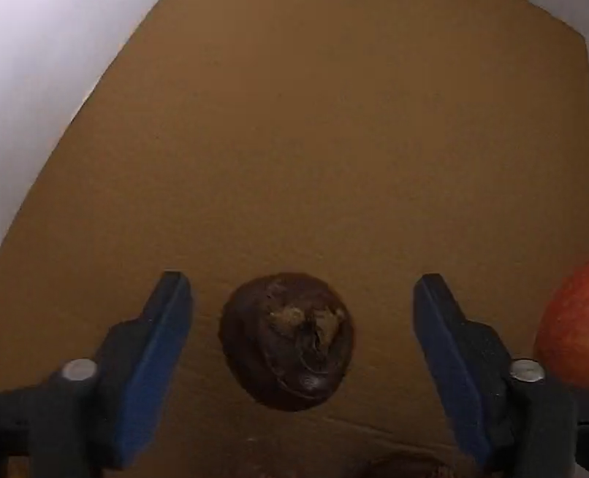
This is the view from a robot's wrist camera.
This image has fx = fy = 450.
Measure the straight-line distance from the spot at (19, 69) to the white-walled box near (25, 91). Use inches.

0.5

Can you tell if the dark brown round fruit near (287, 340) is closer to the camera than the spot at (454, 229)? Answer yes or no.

yes

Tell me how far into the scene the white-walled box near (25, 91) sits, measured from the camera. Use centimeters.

14.5

